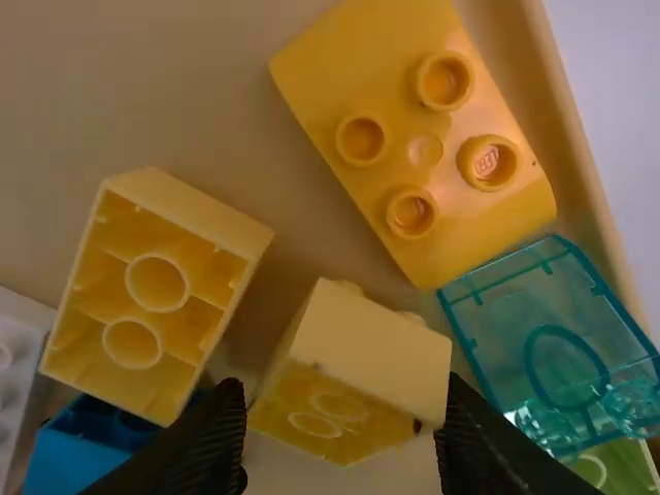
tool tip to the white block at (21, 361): 85 mm
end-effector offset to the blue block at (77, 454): left 57 mm, down 5 mm, back 11 mm
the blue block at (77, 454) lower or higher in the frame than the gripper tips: lower
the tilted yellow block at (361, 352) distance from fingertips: 24 mm
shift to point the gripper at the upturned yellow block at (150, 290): left 41 mm, up 28 mm
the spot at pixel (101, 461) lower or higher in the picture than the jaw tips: lower
